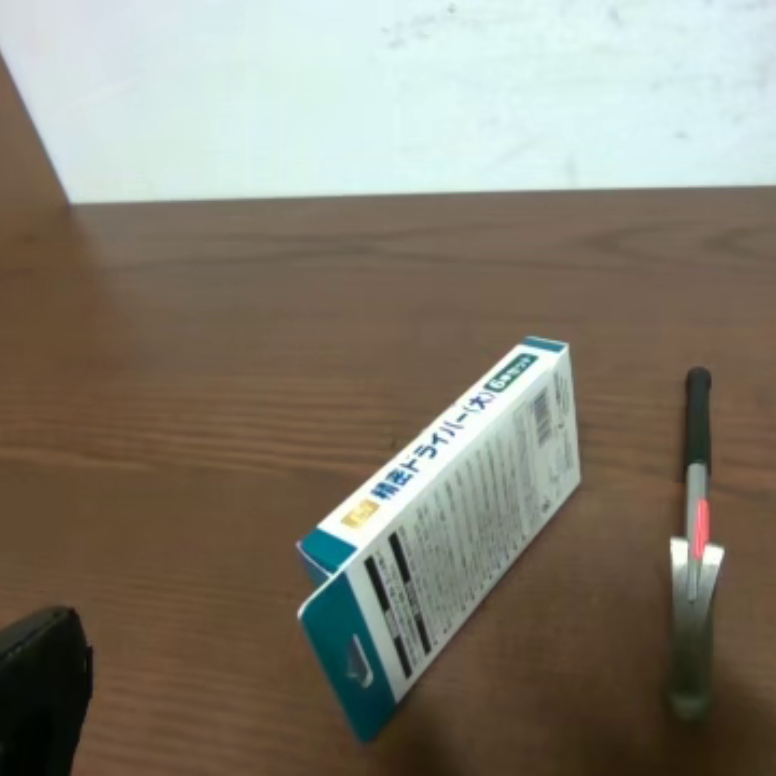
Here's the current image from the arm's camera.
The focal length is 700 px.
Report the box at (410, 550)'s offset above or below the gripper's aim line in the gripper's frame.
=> 0.077 metres down
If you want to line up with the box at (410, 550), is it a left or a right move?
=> left
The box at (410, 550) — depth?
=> approximately 0.230 metres
